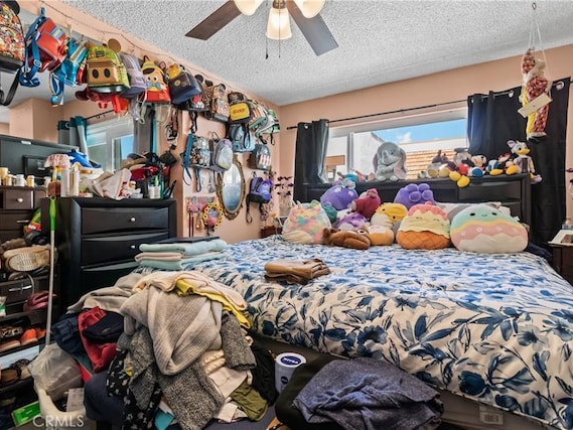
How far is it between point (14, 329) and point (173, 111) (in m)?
2.02

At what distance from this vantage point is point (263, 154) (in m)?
3.74

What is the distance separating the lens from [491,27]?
2.41m

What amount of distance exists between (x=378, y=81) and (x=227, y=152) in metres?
1.85

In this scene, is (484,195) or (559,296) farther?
(484,195)

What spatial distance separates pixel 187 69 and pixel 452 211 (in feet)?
8.80

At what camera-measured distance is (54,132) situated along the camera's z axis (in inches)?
131

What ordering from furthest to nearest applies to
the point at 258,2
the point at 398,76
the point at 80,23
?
the point at 398,76
the point at 80,23
the point at 258,2

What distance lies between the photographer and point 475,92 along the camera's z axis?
3003 millimetres

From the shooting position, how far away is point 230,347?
1016 millimetres

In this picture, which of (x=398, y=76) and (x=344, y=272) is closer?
(x=344, y=272)

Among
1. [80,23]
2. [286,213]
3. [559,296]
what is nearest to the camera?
[559,296]

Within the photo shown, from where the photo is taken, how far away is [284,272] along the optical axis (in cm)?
127

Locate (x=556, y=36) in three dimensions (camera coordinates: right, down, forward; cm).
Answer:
(221, -146, 253)

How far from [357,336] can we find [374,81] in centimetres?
313

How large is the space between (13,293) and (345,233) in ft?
6.69

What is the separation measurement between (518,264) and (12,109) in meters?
4.81

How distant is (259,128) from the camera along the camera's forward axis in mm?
3410

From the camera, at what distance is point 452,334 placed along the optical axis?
0.87 m

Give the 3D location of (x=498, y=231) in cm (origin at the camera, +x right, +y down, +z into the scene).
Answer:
(131, 10, 190)

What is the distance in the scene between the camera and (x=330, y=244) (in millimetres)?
2297

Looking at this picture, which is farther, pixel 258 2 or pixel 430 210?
pixel 430 210

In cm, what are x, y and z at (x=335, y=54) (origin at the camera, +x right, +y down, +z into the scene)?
(45, -148, 280)
